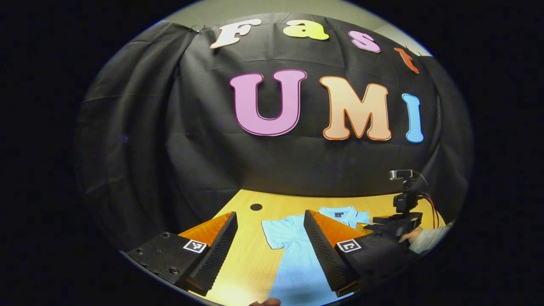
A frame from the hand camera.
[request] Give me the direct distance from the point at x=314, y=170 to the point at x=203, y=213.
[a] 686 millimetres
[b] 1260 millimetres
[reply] [a] 686 millimetres
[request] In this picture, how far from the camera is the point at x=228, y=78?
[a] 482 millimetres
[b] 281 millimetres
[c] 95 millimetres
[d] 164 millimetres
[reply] [a] 482 millimetres
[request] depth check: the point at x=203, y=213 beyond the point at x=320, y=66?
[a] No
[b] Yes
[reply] [b] Yes
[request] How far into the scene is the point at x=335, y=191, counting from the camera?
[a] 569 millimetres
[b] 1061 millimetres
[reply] [a] 569 millimetres
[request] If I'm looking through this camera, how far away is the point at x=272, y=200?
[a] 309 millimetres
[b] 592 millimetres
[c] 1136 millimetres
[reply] [b] 592 millimetres
